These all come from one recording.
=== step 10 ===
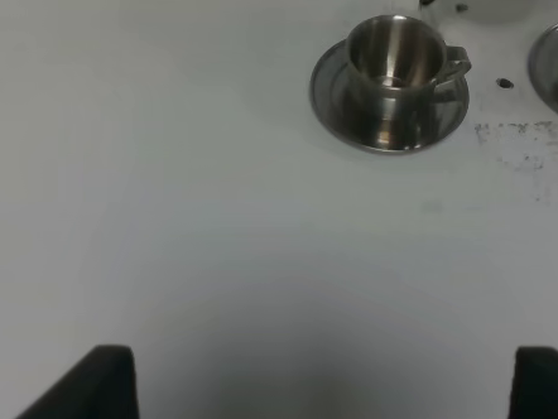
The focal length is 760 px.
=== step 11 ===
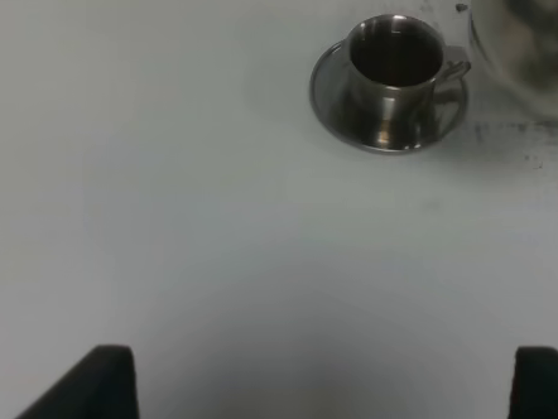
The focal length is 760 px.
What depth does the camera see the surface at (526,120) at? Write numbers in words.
Forty-four centimetres

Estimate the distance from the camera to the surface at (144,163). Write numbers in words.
Forty-two centimetres

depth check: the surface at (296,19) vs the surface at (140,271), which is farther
The surface at (296,19)

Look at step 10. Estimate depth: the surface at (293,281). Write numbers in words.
Thirty-eight centimetres

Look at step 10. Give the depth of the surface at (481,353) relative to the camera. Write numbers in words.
Thirty-six centimetres

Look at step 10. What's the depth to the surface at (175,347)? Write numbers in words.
Thirty-six centimetres

